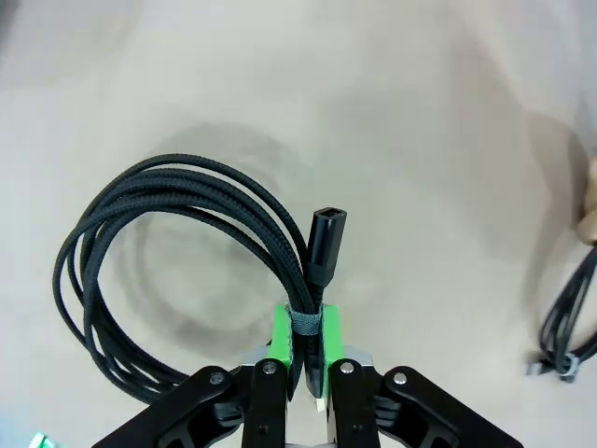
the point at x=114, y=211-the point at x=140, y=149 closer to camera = the point at x=114, y=211
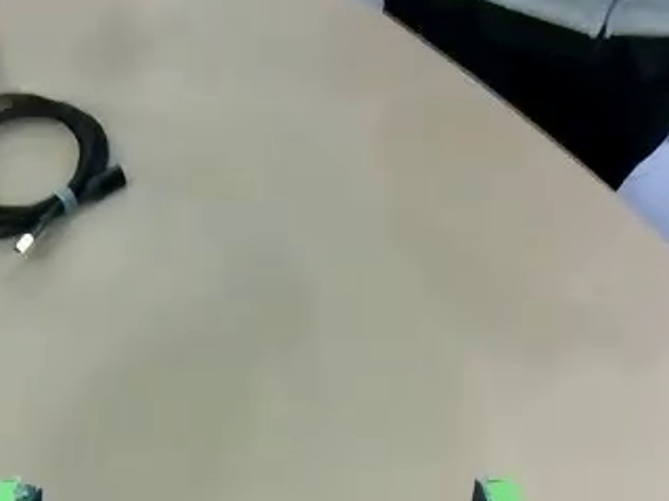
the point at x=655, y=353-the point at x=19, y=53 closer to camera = the point at x=655, y=353
